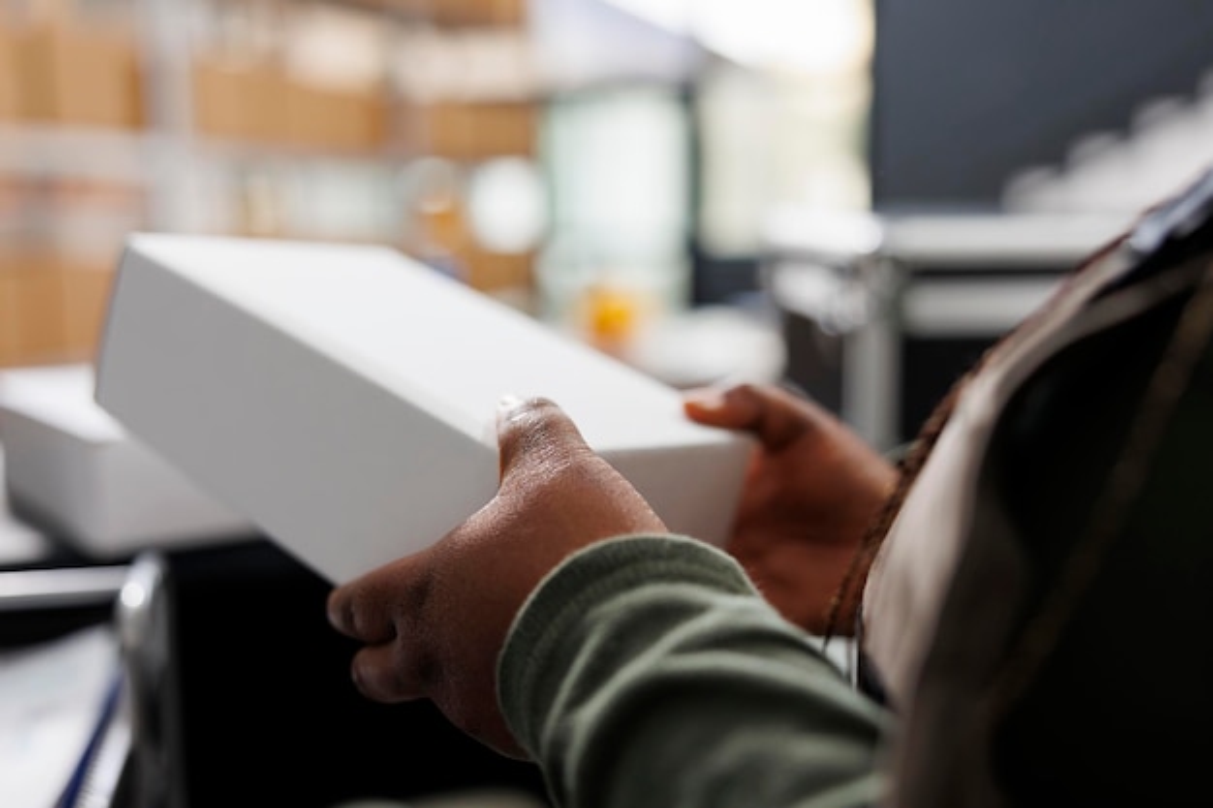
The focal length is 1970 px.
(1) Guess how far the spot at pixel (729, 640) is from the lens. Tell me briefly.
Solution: Somewhere near 20.6 in.
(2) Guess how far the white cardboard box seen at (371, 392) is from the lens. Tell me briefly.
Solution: Somewhere near 26.8 in.
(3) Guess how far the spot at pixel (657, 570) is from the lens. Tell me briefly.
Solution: Somewhere near 21.3 in.
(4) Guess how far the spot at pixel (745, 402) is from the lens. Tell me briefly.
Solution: Somewhere near 29.9 in.
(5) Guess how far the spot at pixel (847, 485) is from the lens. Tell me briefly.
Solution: Somewhere near 30.2 in.
